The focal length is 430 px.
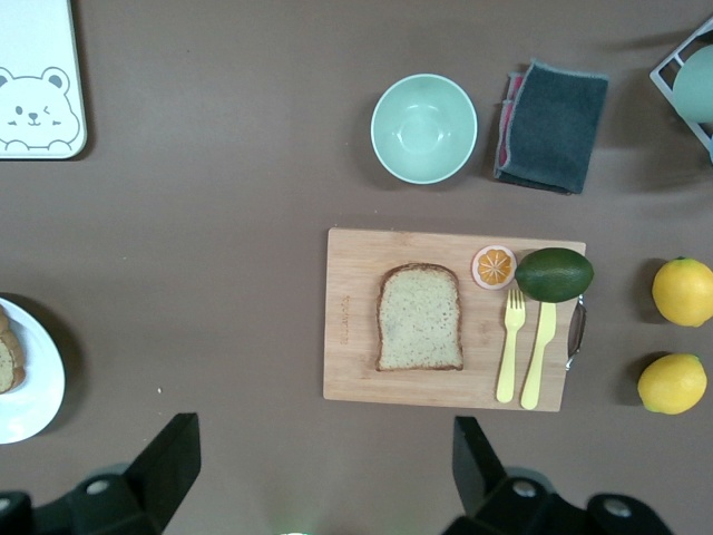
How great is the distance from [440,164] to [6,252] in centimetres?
59.9

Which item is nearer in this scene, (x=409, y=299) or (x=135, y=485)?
(x=135, y=485)

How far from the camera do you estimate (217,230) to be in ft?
1.880

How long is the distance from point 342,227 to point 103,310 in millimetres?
359

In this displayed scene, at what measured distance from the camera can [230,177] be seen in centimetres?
55.8

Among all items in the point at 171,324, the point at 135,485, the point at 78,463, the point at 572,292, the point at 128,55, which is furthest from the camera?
the point at 78,463

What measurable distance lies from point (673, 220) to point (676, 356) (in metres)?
0.176

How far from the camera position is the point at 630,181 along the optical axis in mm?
540

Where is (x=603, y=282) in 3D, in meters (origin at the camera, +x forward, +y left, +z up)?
(0.568, -0.323, -0.017)

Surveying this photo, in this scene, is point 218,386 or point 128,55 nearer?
point 128,55

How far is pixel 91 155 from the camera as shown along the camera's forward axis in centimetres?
55.9

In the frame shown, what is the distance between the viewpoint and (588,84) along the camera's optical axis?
50.7cm

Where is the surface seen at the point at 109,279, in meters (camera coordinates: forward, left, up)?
(0.593, 0.346, -0.013)

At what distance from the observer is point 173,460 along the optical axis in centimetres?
12.7

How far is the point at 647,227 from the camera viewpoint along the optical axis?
1.807 ft

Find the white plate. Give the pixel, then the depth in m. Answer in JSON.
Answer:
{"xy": [33, 390], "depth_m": 0.616}

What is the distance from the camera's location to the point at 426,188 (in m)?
0.553

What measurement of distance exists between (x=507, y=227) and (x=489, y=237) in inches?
1.21
